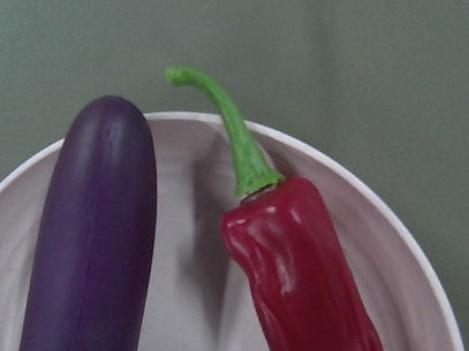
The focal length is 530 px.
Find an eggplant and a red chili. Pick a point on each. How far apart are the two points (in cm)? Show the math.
Eggplant: pixel (90, 279), depth ≈ 16.4 cm
Red chili: pixel (279, 234), depth ≈ 16.7 cm
Gap in the image plane ≈ 6.0 cm
Depth gap = 16.7 - 16.4 = 0.3 cm
Total distance = sqrt(gap in the image plane^2 + depth gap^2) = sqrt(6.0^2 + 0.3^2) = 6.0 cm
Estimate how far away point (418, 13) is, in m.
0.199
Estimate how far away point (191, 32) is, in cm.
21.8
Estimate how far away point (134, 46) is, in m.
0.223
